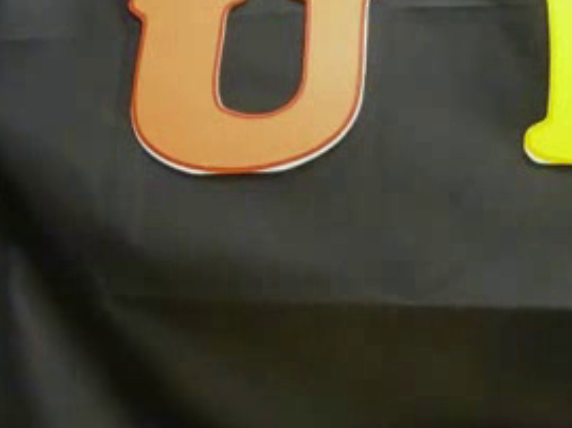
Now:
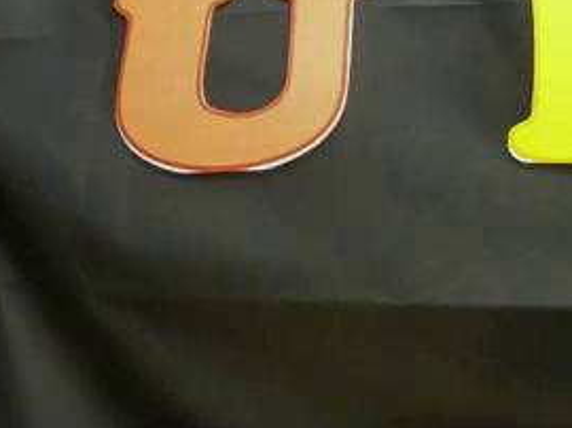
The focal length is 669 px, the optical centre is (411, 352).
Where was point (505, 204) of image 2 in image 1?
[521, 205]
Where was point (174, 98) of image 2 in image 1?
[190, 99]
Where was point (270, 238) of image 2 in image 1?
[286, 239]
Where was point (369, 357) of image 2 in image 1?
[386, 358]
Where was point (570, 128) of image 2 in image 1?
out of view
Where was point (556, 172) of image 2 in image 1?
out of view
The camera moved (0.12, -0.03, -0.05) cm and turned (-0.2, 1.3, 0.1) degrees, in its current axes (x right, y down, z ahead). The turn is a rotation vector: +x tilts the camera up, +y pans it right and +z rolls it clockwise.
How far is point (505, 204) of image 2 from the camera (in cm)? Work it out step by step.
Same point in image 1: (521, 205)
Lens distortion: too large to triangulate
Depth ≈ 65.2 cm
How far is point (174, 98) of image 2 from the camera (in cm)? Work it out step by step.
Same point in image 1: (190, 99)
Lens distortion: too large to triangulate
Depth ≈ 64.3 cm
